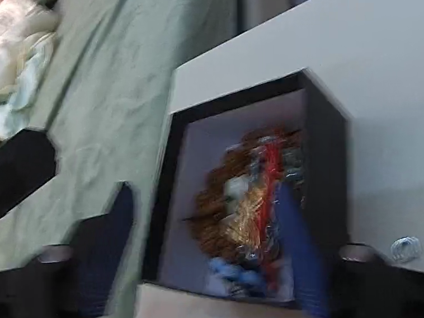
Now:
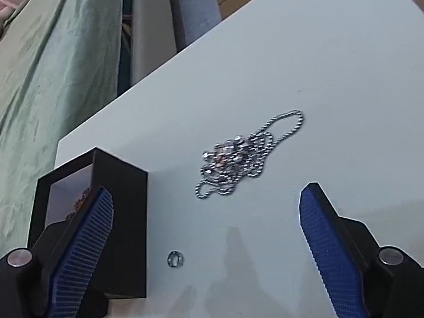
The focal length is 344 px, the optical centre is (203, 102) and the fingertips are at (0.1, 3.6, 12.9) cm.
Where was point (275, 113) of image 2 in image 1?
out of view
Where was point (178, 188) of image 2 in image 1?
[408, 144]
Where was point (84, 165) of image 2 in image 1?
[262, 99]
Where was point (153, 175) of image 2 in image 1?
[359, 123]
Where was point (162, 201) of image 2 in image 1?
[379, 161]
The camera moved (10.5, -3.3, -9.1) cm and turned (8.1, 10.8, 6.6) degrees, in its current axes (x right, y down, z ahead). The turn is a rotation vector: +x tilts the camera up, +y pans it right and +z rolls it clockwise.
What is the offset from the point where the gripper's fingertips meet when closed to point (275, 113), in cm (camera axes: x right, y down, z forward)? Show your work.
In image 1: out of view, so can't triangulate
Depth by eye: about 24.4 cm
Right of the camera = (x - centre x) * depth / focal length = (275 - 203) * 24.4 / 344 = 5.1 cm
Down from the camera = (y - centre y) * depth / focal length = (113 - 102) * 24.4 / 344 = 0.8 cm
Offset = (right, down, depth) - fingertips = (5.1, 0.8, 24.4) - (0.1, 3.6, 12.9) = (5.0, -2.8, 11.5) cm
Would the fingertips close on that exact spot? no
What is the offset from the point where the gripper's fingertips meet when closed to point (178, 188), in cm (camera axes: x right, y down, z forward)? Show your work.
In image 1: (408, 144)
Lens distortion: too large to triangulate
Depth by eye: about 27.2 cm
Right of the camera: about -2.1 cm
Down from the camera: about 7.0 cm
Offset = (right, down, depth) - fingertips = (-2.1, 7.0, 27.2) - (0.1, 3.6, 12.9) = (-2.2, 3.4, 14.3) cm
Would the fingertips close on that exact spot? no
